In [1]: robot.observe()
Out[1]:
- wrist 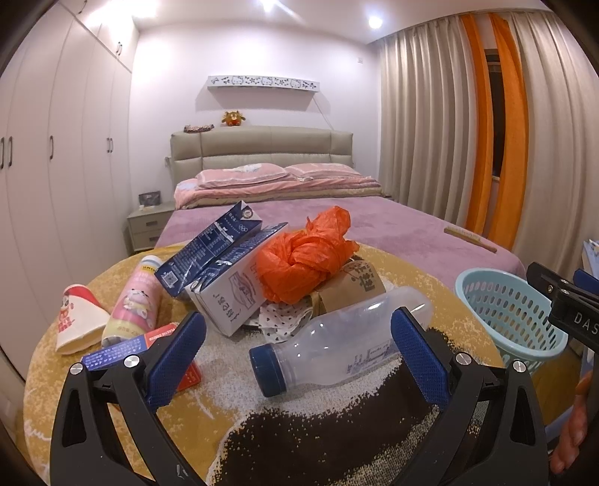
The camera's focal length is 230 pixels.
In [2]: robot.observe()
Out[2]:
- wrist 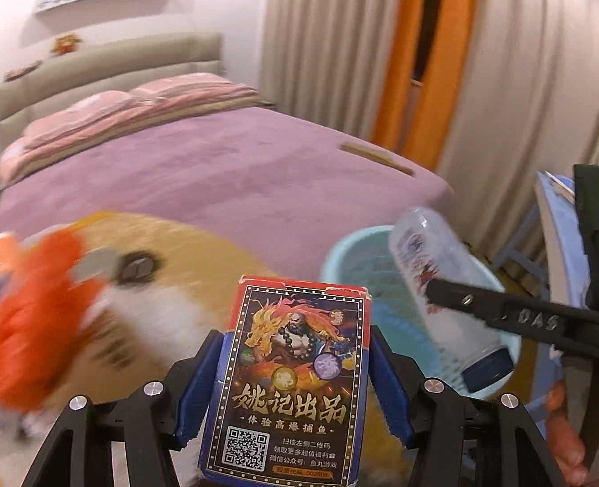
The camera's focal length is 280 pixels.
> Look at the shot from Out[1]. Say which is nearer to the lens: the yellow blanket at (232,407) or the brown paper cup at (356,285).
the yellow blanket
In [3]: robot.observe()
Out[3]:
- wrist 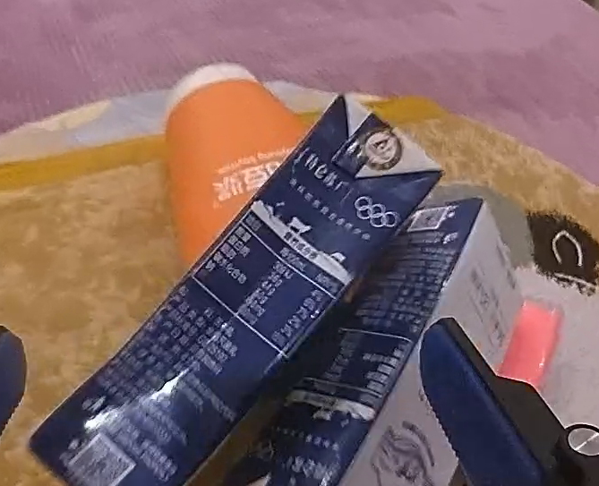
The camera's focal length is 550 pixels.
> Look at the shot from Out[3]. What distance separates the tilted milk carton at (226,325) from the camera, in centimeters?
13.7 centimeters
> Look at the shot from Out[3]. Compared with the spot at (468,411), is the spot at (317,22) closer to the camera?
no
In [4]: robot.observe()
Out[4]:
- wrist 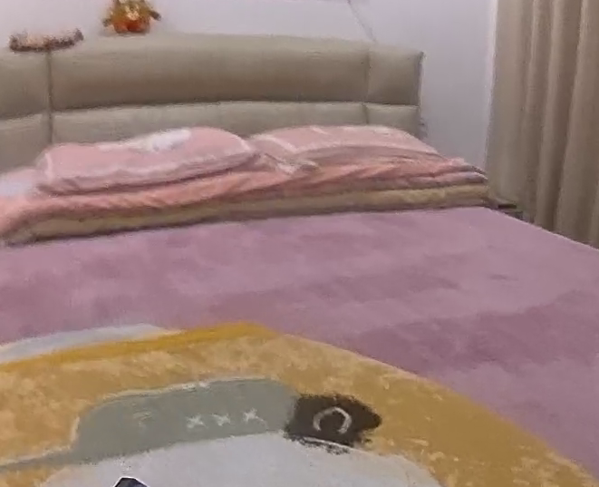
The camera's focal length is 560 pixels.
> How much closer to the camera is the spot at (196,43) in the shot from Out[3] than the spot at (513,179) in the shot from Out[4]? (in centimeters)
184.1 centimeters
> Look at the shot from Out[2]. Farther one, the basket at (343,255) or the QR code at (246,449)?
the basket
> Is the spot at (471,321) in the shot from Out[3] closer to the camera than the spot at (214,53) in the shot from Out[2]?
yes
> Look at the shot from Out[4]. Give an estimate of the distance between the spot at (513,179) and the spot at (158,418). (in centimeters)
255.5 centimeters
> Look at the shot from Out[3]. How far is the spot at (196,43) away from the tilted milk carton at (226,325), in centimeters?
68.0 centimeters
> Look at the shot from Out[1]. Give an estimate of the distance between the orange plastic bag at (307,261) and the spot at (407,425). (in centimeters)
16.1 centimeters
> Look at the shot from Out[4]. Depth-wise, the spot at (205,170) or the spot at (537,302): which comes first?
the spot at (537,302)
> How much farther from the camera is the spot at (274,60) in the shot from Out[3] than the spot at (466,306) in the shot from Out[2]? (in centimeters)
60.0 centimeters
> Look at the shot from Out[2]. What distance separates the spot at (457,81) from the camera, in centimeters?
125.2 centimeters
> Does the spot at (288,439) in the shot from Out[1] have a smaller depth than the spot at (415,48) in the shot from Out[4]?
yes
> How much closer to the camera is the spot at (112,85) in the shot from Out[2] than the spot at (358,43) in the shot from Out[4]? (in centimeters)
107.9 centimeters
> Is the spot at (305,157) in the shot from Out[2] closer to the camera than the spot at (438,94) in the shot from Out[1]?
yes
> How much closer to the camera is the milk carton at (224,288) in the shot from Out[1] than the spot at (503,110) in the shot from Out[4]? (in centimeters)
241.0 centimeters
